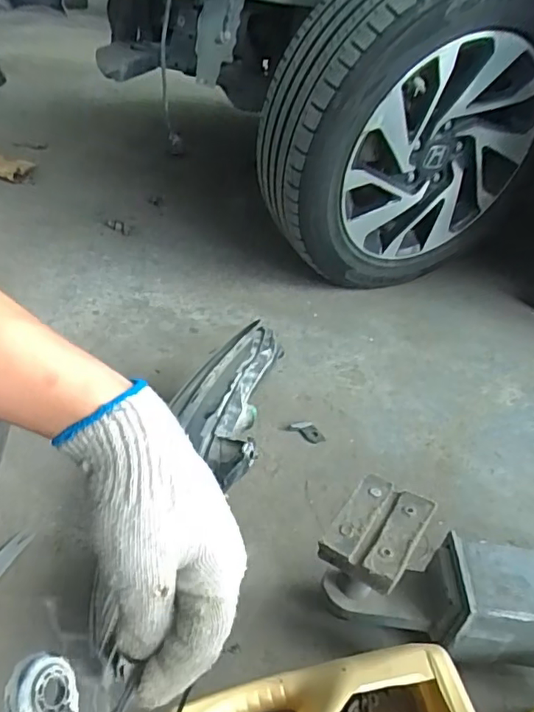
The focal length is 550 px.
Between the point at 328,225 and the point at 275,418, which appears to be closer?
the point at 275,418

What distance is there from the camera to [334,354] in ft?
3.689

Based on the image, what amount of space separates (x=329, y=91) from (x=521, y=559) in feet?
2.563

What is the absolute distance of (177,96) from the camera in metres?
1.577

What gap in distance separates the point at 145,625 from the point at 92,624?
388 mm

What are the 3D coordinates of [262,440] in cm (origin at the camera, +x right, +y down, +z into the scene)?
(-0.8, 13.9, 89.4)

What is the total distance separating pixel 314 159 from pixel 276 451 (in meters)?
0.530

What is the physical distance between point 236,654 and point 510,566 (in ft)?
1.084

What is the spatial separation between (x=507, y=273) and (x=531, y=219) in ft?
0.425

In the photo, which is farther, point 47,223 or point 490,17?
point 47,223

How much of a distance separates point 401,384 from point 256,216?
578 millimetres

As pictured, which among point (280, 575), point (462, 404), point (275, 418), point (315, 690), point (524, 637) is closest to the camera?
point (315, 690)

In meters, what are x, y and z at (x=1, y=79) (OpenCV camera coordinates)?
(-1.048, -1.082, 2.196)

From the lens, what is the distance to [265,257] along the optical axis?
1378 millimetres

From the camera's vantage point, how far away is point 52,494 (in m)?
0.743

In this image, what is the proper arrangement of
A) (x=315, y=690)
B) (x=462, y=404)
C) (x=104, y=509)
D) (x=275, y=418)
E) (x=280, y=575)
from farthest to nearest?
(x=462, y=404)
(x=275, y=418)
(x=280, y=575)
(x=315, y=690)
(x=104, y=509)

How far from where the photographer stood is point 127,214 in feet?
4.906

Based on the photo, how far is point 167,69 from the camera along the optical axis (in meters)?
1.485

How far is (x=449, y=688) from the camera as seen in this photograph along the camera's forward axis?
521mm

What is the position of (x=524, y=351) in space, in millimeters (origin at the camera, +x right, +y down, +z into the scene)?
(551, -6, 1242)

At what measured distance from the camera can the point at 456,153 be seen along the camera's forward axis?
1204 millimetres

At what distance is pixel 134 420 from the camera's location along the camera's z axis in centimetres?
25.1

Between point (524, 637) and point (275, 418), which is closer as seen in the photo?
point (524, 637)
